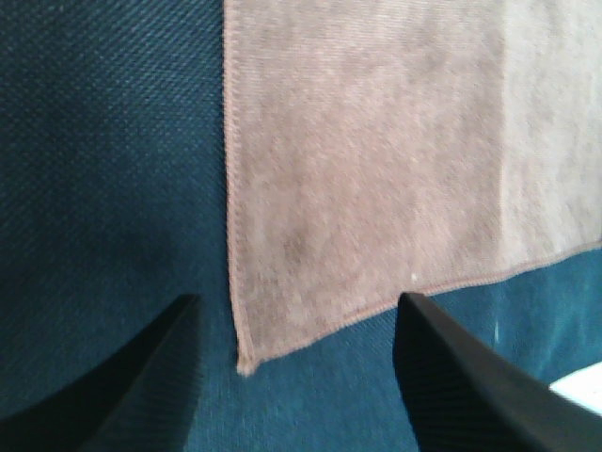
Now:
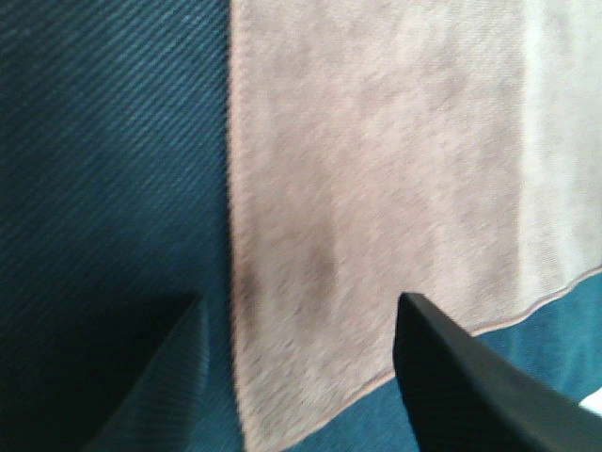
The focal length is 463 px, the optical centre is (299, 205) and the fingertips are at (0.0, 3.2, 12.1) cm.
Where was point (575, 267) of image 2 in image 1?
[568, 239]
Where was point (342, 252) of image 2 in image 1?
[325, 198]
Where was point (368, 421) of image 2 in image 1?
[350, 348]
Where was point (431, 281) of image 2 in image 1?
[412, 234]
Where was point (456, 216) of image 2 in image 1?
[437, 178]
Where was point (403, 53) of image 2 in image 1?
[381, 31]
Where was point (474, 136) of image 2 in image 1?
[454, 106]
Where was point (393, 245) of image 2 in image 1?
[374, 199]
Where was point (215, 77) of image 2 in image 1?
[211, 47]
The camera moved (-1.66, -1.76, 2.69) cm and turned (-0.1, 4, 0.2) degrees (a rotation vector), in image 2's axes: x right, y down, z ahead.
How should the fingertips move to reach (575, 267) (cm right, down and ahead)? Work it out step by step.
Same point in image 1: (568, 239)
Lens distortion: small
Corrected for the turn = (568, 239) rotated by (0.1, -4, -0.2) degrees = (526, 236)
Shift in x = 526 − 575 = -49 px
Pixels from centre = 526 − 299 = 227 px
Depth = (focal length × move right − pixels from centre × move ahead) / shift = (463 × (-1.66) − 227 × 2.69) / (-49) = (-768.58 − 610.63) / (-49) = -1379.21 / (-49) = 28.1 cm
Right of the camera ≈ 16.5 cm
Down from the camera ≈ 3.8 cm
From the fingertips = (right, down, depth) − fingertips = (16.5, 3.8, 28.1) − (0.0, 3.2, 12.1) = (16.5, 0.6, 16.0) cm
Is that point where the fingertips would close? no
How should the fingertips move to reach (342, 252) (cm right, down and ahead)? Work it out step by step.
Same point in image 1: (325, 198)
Lens distortion: small
Corrected for the turn = (325, 198) rotated by (0.1, -4, -0.2) degrees = (293, 197)
Shift in y = 197 − 252 = -55 px
Pixels from centre = 197 − 205 = -8 px
Depth = (focal length × move down − pixels from centre × move ahead) / shift = (463 × (-1.76) − (-8) × 2.69) / (-55) = (-814.88 − (-21.52)) / (-55) = -793.36 / (-55) = 14.4 cm
Right of the camera = (x − centre x) × depth / focal length = (342 − 299) × 14.4 / 463 = 1.3 cm
Down from the camera = (y − centre y) × depth / focal length = (252 − 205) × 14.4 / 463 = 1.5 cm
From the fingertips = (right, down, depth) − fingertips = (1.3, 1.5, 14.4) − (0.0, 3.2, 12.1) = (1.3, -1.7, 2.3) cm
Is that point where the fingertips would close? no
